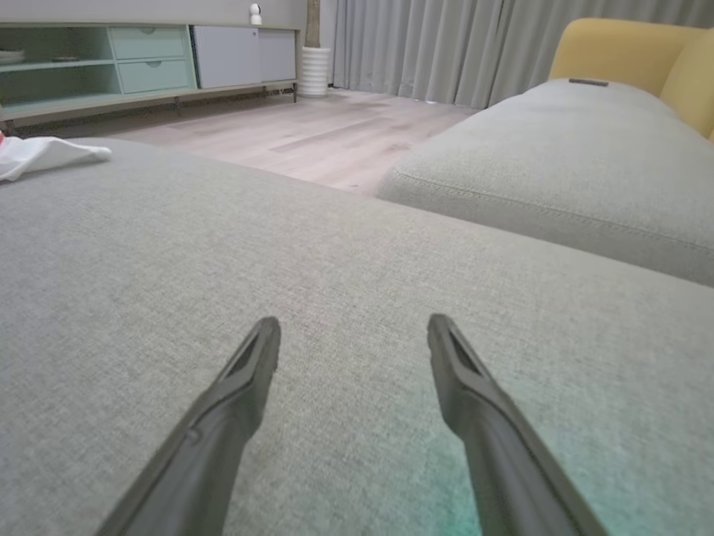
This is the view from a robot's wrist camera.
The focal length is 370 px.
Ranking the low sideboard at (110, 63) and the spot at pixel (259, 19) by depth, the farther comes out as the spot at pixel (259, 19).
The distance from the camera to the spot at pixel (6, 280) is 6.2 inches.
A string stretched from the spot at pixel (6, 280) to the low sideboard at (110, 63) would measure 84.8 inches.
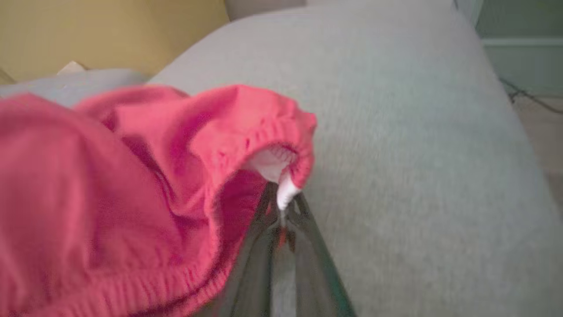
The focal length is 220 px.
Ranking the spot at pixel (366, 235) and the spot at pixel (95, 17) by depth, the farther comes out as the spot at pixel (95, 17).
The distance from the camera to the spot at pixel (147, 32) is 19.3 inches.
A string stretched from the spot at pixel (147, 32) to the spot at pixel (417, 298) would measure 26.2 inches.
